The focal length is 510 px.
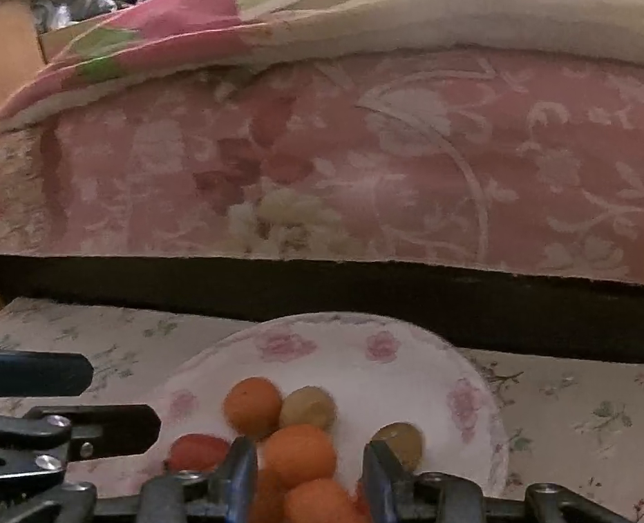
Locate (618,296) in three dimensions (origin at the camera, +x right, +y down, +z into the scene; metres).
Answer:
(0.157, 0.014, 0.242)

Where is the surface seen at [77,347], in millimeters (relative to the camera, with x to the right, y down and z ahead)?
(-189, 62, 362)

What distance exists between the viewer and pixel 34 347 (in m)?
0.373

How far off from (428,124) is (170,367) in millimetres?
221

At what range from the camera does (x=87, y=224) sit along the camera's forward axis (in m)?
0.373

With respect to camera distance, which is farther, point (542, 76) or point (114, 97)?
point (114, 97)

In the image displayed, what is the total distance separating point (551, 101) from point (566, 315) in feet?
0.372

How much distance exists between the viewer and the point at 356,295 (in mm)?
306

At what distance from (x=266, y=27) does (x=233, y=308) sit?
18.8cm

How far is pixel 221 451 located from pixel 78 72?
10.48 inches

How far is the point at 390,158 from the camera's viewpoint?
0.270m

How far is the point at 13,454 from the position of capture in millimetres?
109

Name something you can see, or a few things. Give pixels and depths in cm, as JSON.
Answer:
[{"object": "blurred orange", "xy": [325, 521], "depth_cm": 17.9}, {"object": "red apple", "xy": [197, 452], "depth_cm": 22.0}, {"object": "pink patterned cover", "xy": [441, 164], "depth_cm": 26.0}]

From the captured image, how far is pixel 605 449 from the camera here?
0.704 feet

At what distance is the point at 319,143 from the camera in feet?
0.931

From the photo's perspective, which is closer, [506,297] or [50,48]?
[506,297]

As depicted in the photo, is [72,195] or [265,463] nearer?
[265,463]

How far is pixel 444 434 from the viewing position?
23.0 centimetres
